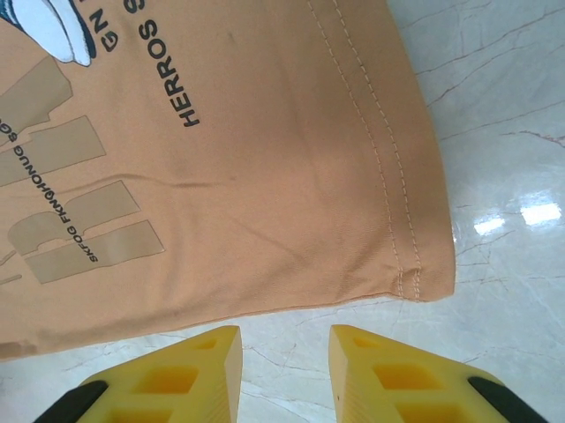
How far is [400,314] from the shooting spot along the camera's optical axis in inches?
5.48

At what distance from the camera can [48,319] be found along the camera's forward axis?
8.48 inches

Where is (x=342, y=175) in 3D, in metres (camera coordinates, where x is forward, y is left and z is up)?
(0.121, -0.022, 0.013)

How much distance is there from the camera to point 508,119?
9.9 cm

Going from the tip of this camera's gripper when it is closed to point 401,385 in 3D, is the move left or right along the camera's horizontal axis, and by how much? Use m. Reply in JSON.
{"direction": "right", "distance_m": 0.024}

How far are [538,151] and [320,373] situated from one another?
129 mm

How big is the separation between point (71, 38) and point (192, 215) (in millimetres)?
79

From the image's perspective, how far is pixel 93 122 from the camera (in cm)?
14.1

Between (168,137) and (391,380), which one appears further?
(168,137)

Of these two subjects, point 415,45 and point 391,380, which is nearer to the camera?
point 391,380

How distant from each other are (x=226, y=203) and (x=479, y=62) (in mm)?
96

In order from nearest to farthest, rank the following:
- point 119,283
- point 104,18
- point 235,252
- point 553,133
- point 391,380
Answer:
point 391,380 → point 553,133 → point 104,18 → point 235,252 → point 119,283

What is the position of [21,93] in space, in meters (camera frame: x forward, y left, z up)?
(0.144, 0.107, 0.050)

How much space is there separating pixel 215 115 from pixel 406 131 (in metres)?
0.065

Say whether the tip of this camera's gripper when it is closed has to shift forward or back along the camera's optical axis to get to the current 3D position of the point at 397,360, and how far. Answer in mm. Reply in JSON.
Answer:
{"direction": "back", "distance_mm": 23}

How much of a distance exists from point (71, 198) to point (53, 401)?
19.9 centimetres

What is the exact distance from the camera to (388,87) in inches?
4.11

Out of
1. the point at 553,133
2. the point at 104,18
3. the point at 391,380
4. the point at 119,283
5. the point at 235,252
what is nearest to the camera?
the point at 391,380

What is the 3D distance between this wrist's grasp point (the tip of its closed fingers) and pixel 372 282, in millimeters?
56

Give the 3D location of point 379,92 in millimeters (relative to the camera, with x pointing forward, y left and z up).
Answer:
(106, -31, 37)

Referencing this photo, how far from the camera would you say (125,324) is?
19.5cm

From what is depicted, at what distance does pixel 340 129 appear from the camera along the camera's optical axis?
0.373 ft

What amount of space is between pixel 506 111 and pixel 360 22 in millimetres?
49

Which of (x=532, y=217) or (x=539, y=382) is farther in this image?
(x=539, y=382)

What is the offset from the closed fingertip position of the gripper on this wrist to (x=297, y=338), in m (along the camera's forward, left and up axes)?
(0.069, -0.008, -0.024)

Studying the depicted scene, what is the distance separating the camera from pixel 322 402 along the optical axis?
0.176m

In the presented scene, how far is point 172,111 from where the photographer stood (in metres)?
0.128
